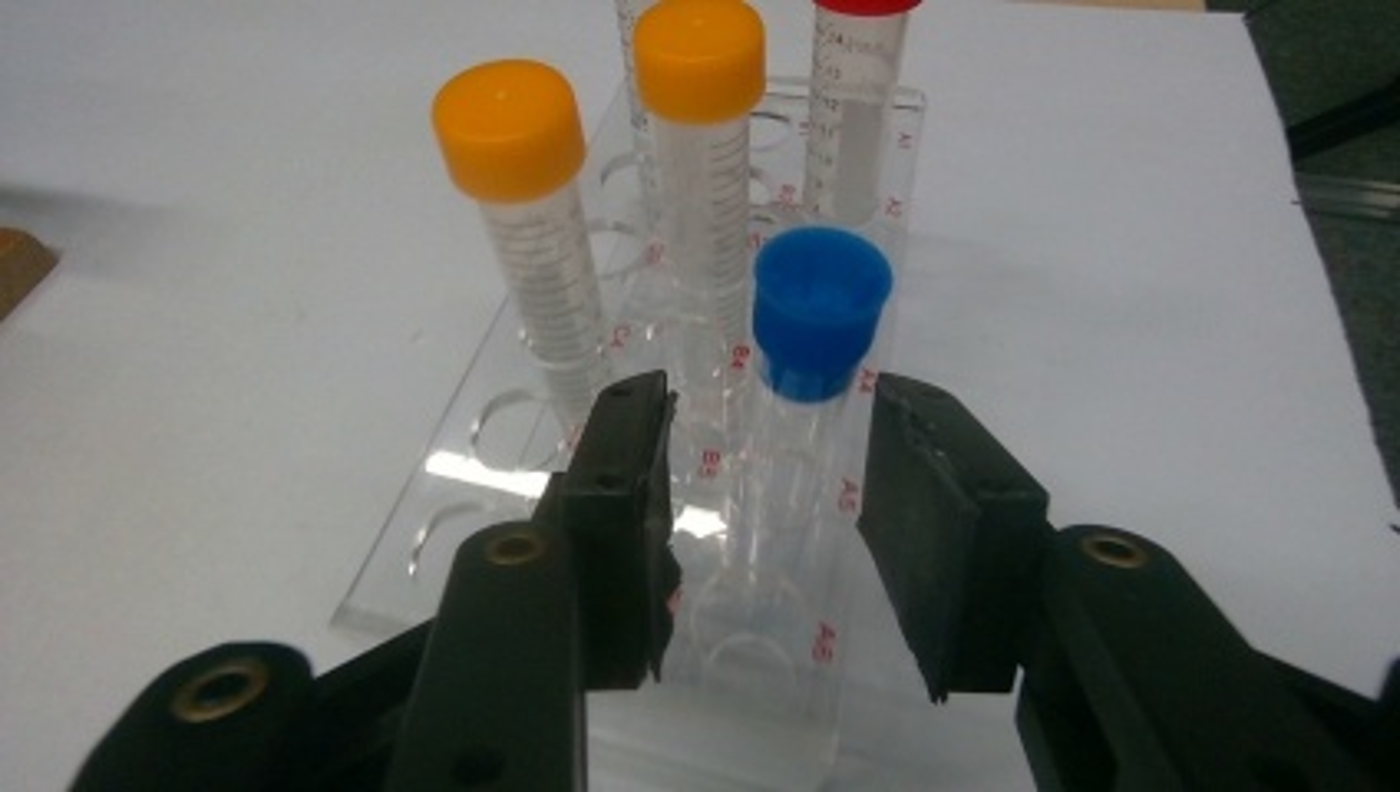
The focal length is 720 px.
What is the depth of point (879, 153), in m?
0.144
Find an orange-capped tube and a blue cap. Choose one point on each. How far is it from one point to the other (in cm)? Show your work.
Orange-capped tube: pixel (506, 127), depth ≈ 9.8 cm
Blue cap: pixel (823, 272), depth ≈ 8.5 cm
Gap in the image plane ≈ 4.7 cm
Depth gap = 9.8 − 8.5 = 1.3 cm
Straight-line distance = √(gap in the image plane² + depth gap²) = √(4.7² + 1.3²) = 4.9 cm
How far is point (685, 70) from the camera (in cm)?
10.6
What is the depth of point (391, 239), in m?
0.263
